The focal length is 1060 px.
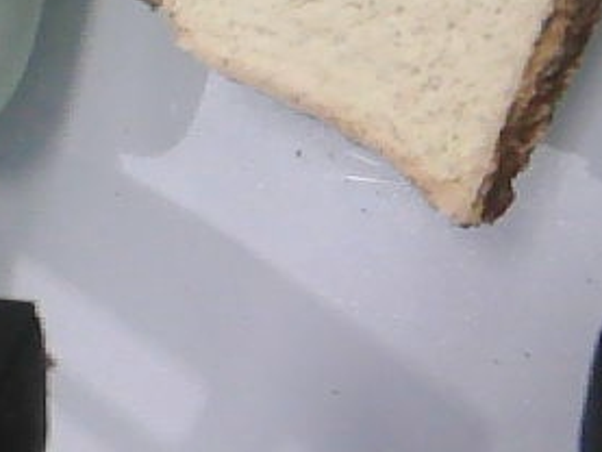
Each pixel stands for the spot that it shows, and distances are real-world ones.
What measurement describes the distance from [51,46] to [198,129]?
0.071m

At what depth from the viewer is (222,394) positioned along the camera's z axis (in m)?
0.311

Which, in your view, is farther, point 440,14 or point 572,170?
point 572,170

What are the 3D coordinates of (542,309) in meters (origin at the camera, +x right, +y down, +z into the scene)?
(0.055, 0.019, 0.242)

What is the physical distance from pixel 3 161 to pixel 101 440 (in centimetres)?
10.0

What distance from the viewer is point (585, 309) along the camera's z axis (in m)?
0.235

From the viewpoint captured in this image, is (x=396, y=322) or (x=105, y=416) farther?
(x=105, y=416)

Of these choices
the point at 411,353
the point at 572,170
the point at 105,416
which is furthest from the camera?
the point at 105,416

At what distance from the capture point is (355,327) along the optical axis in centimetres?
27.7

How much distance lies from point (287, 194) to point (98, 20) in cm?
9.1

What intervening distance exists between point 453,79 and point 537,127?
0.064ft

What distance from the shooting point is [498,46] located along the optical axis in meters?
0.204

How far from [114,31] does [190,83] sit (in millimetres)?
36

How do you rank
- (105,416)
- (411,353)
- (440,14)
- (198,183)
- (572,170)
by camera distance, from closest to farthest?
(440,14)
(572,170)
(411,353)
(198,183)
(105,416)

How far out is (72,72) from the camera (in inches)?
13.38

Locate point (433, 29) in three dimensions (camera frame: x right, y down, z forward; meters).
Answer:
(0.027, -0.040, 0.216)

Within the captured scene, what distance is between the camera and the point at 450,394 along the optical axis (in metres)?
0.261

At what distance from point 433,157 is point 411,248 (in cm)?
5.6

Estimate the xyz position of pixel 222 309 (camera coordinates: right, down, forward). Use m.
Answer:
(-0.022, 0.024, 0.308)

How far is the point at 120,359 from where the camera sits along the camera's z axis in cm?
33.9

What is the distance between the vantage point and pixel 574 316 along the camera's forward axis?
237mm

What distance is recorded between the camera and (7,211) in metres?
0.368
